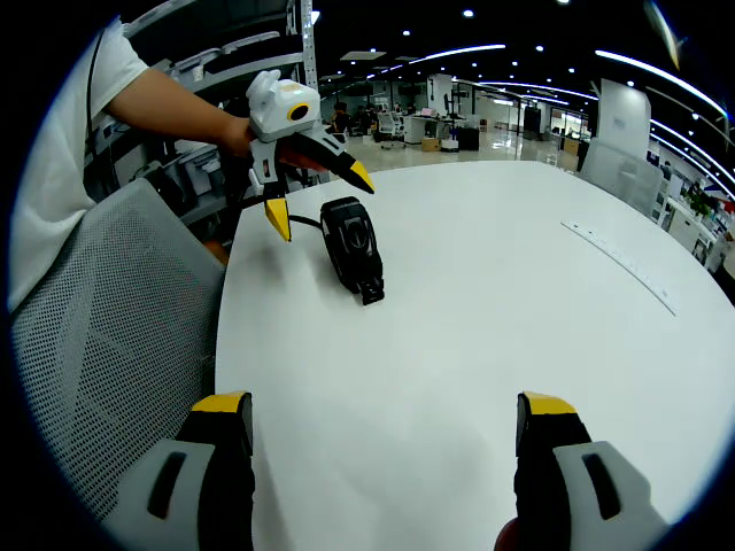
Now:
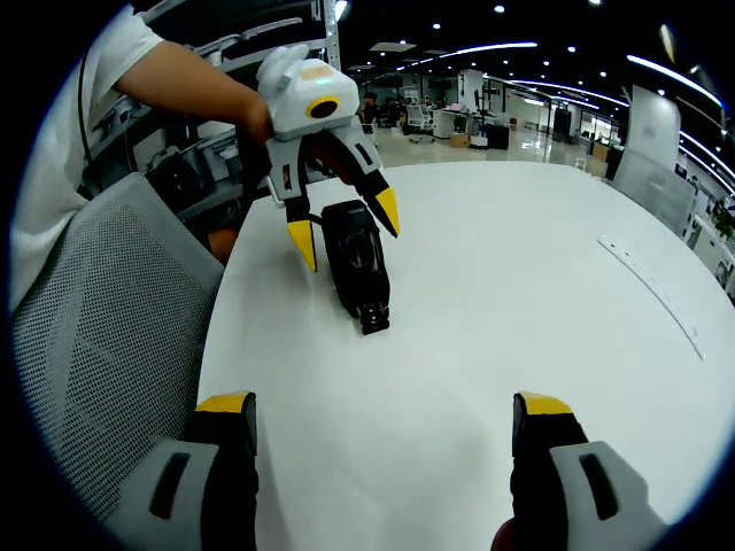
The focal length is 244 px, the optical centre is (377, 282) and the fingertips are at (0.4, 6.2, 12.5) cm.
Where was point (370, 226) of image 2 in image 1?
[364, 216]
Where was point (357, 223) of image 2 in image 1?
[353, 213]
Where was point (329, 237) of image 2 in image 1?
[330, 227]
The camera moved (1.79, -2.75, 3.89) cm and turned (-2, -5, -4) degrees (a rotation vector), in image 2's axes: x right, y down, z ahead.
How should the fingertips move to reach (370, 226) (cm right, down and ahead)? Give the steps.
Match in image 1: (364, 216)
Lens distortion: small
Without the rotation = (364, 216) rotated by (2, 5, 4) degrees = (390, 207)
Shift in x = 390 - 370 = 20 px
Pixels from centre = 390 - 377 = 13 px
Depth = (focal length * move right - pixels from centre * move ahead) / shift = (244 * 1.79 - 13 * 3.89) / 20 = (436.76 - 50.57) / 20 = 386.19 / 20 = 19.3 cm
Right of the camera = (x - centre x) * depth / focal length = (370 - 377) * 19.3 / 244 = -0.6 cm
Down from the camera = (y - centre y) * depth / focal length = (226 - 282) * 19.3 / 244 = -4.4 cm
Offset = (right, down, depth) - fingertips = (-0.6, -4.4, 19.3) - (0.4, 6.2, 12.5) = (-1.0, -10.6, 6.8) cm
Between the fingers? no
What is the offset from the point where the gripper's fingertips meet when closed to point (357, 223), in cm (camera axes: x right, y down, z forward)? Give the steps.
Match in image 1: (353, 213)
Lens distortion: small
Without the rotation = (353, 213) rotated by (2, 5, 4) degrees = (379, 203)
Shift in x = 379 - 357 = 22 px
Pixels from centre = 379 - 377 = 2 px
Depth = (focal length * move right - pixels from centre * move ahead) / shift = (244 * 1.79 - 2 * 3.89) / 22 = (436.76 - 7.78) / 22 = 428.98 / 22 = 19.5 cm
Right of the camera = (x - centre x) * depth / focal length = (357 - 377) * 19.5 / 244 = -1.6 cm
Down from the camera = (y - centre y) * depth / focal length = (223 - 282) * 19.5 / 244 = -4.7 cm
Offset = (right, down, depth) - fingertips = (-1.6, -4.7, 19.5) - (0.4, 6.2, 12.5) = (-2.0, -10.9, 7.0) cm
Between the fingers? no
